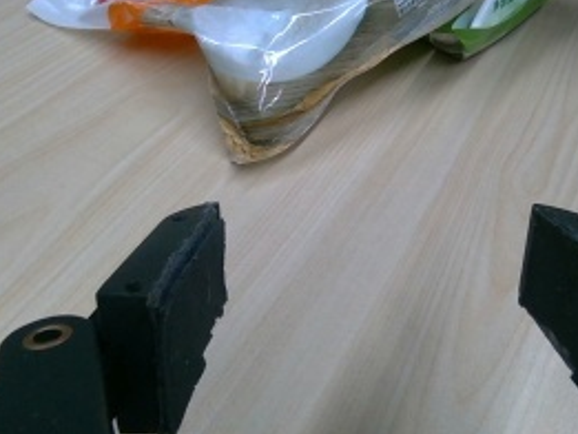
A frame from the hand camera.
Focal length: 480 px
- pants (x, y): Not in this picture.
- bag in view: Yes.
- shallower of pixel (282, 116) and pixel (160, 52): pixel (282, 116)
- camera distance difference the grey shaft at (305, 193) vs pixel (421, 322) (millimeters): Not in view.
